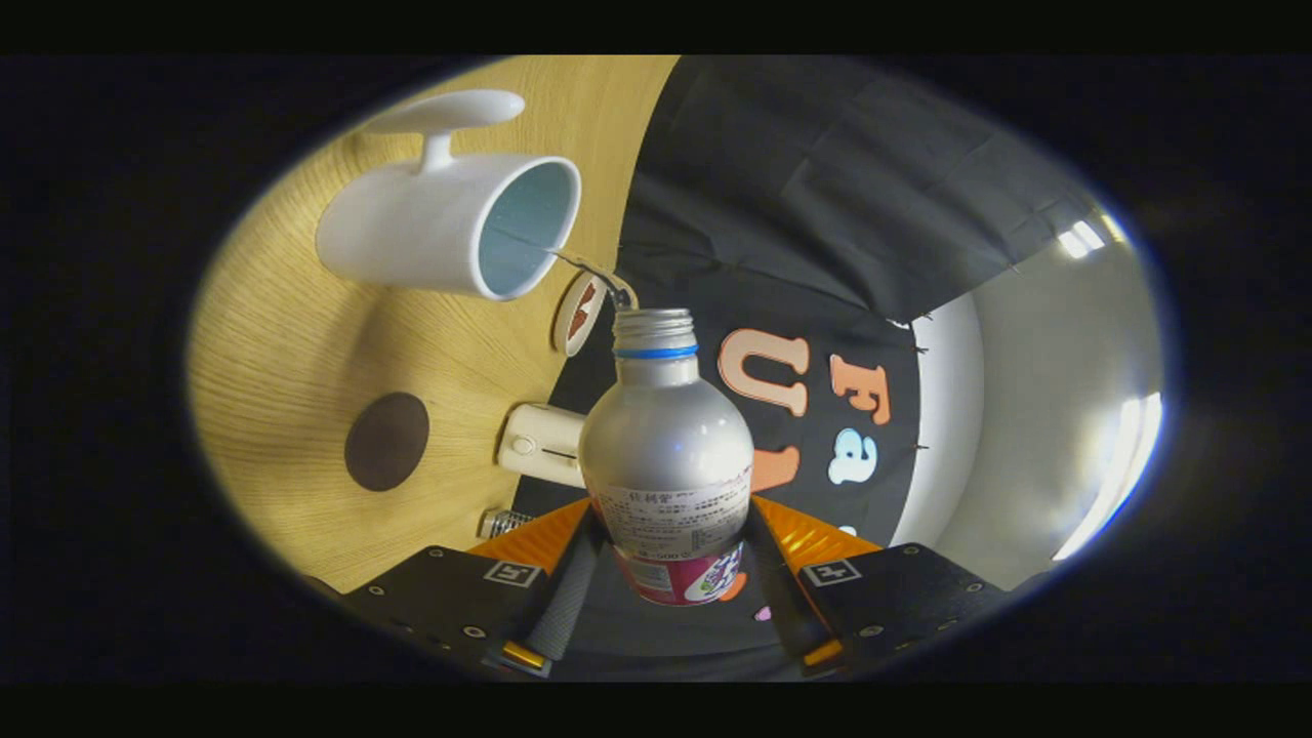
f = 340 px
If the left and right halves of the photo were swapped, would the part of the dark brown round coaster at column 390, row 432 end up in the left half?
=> no
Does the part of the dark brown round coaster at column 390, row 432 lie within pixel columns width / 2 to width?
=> no
